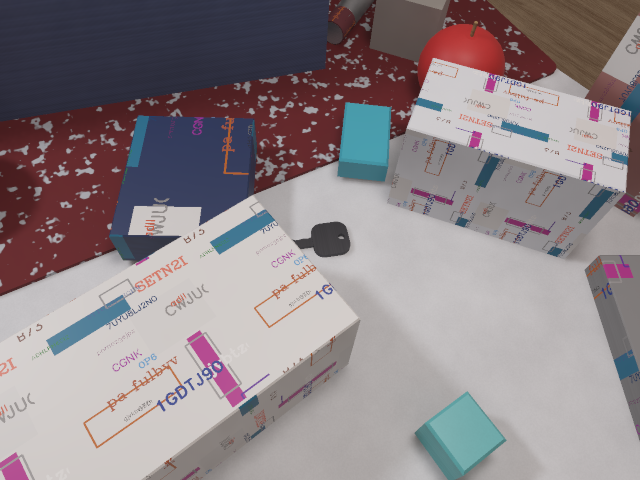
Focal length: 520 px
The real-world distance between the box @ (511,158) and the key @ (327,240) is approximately 12 centimeters.
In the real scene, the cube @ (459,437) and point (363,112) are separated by 21 centimeters, point to point.
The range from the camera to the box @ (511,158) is 27 centimeters.
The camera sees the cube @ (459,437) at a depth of 24 centimeters.
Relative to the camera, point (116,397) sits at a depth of 21 centimeters.
